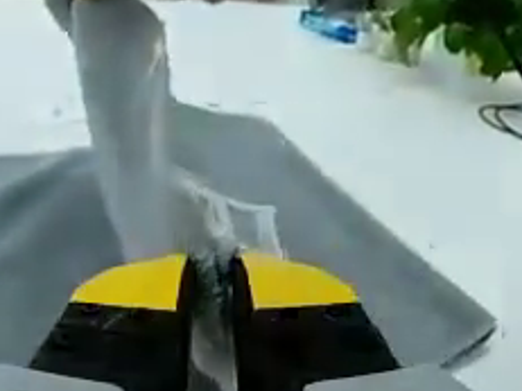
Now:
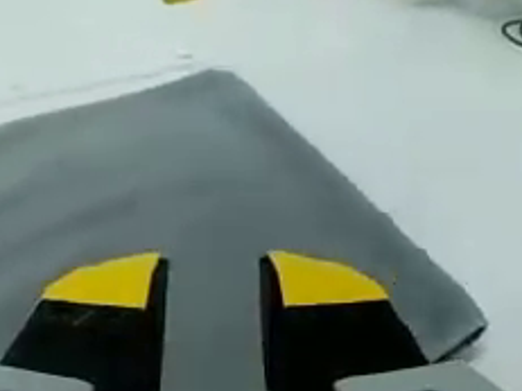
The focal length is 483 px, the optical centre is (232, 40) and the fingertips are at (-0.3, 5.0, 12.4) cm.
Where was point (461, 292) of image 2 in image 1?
[476, 306]
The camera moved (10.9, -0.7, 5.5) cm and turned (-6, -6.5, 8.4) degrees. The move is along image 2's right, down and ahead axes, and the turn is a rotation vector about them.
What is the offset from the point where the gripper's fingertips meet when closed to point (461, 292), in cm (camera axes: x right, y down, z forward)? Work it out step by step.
Same point in image 1: (476, 306)
Lens distortion: too large to triangulate
Depth by eye ≈ 23.8 cm
Right of the camera ≈ 13.9 cm
Down from the camera ≈ 15.2 cm
From the fingertips = (right, down, depth) − fingertips = (13.9, 15.2, 23.8) − (-0.3, 5.0, 12.4) = (14.2, 10.2, 11.4) cm
If I closed now, would that point be between the fingertips? no
